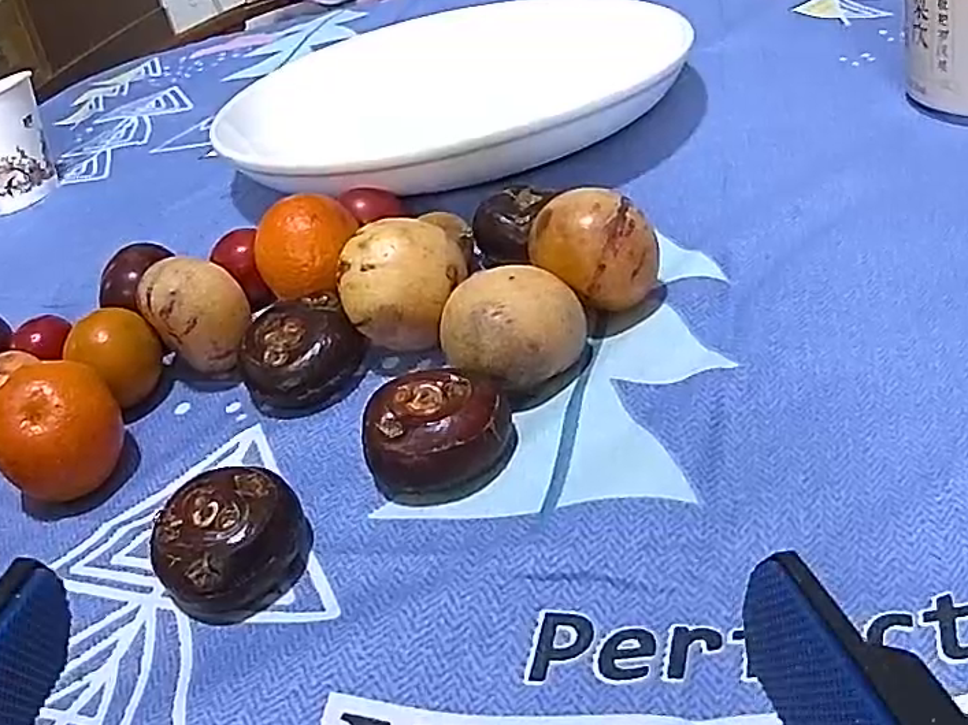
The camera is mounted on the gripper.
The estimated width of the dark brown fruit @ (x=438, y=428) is 0.04 meters.
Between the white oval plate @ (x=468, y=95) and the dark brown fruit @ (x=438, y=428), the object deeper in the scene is the white oval plate.
